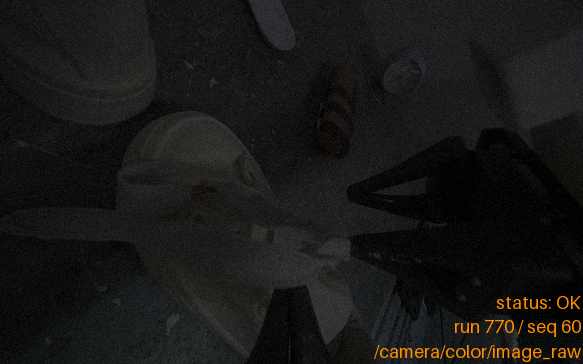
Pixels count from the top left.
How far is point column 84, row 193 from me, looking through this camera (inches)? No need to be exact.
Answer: 5 inches
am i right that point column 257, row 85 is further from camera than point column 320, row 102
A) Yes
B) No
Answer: B
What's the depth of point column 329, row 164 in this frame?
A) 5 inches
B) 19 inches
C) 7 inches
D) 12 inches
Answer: D
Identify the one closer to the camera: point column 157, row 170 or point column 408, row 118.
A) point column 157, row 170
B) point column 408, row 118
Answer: A
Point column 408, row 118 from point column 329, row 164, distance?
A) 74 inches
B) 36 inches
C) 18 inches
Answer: C
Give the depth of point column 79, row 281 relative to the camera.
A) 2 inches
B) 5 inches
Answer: B
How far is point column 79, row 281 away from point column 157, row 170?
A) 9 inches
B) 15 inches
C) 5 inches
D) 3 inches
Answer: D
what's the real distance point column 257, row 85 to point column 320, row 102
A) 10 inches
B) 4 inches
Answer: B
